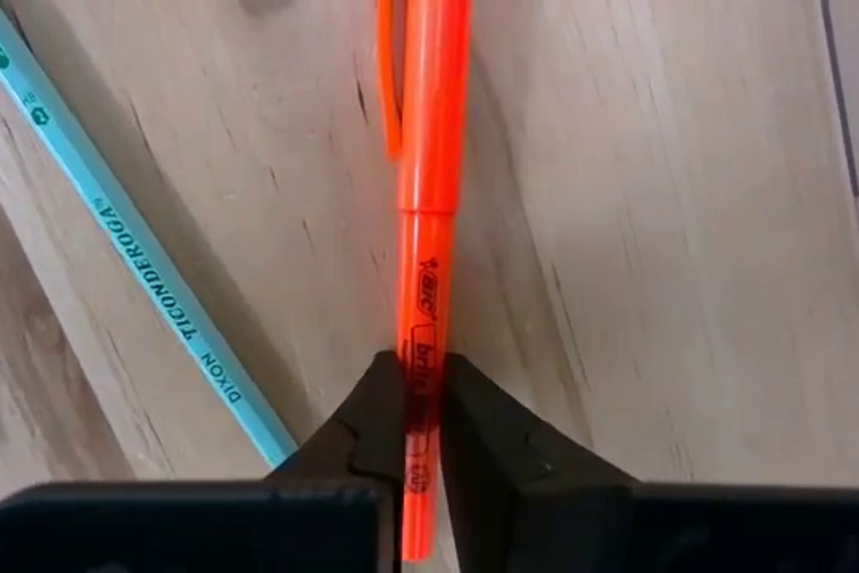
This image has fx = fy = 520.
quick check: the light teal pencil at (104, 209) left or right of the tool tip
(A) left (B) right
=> (A)
